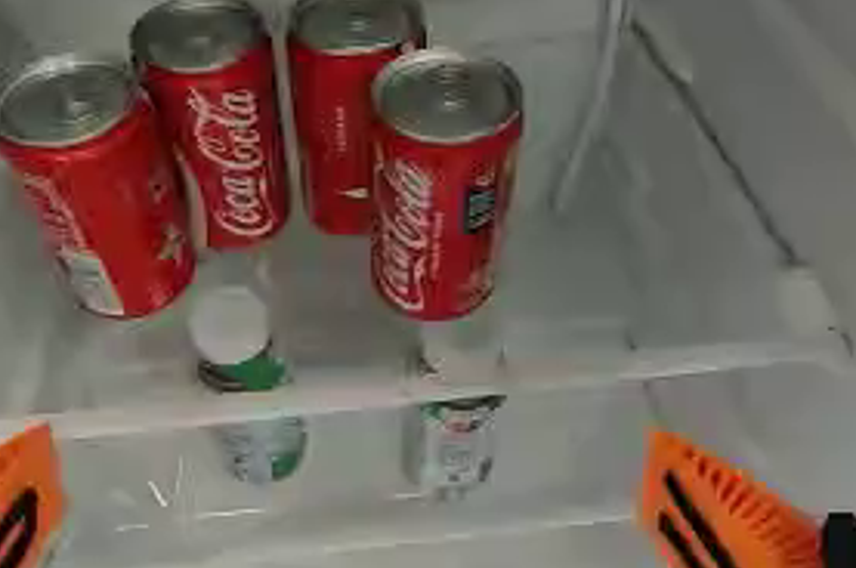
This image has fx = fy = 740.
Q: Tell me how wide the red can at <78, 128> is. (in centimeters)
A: The estimated width of the red can at <78, 128> is 5.4cm.
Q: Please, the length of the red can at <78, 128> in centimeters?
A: The longest measurement of the red can at <78, 128> is around 10.9cm.
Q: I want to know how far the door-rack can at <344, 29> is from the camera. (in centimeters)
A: The door-rack can at <344, 29> lies at roughly 29.1cm from the camera.
